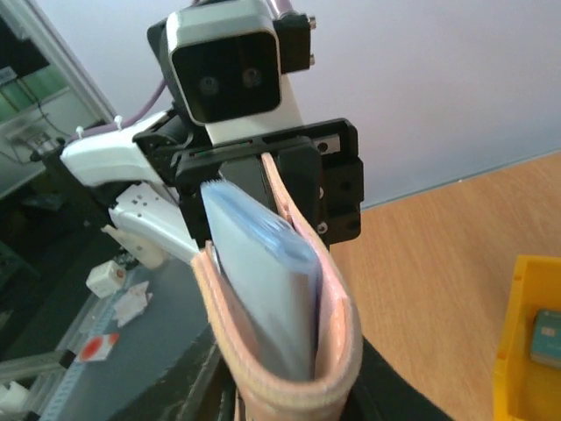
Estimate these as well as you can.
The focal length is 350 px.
Measured in 3D, the distance from the spot at column 244, row 110 to the spot at column 514, row 378 is 34.4 cm.
Of the spot at column 244, row 110 and the spot at column 490, row 310, the more remote from the camera is the spot at column 490, row 310.
The offset in depth of the spot at column 52, row 320 relative to the spot at column 233, row 182 is 239.3 cm.
From the spot at column 490, row 310 to the spot at column 236, row 62 it is 42.7 cm.
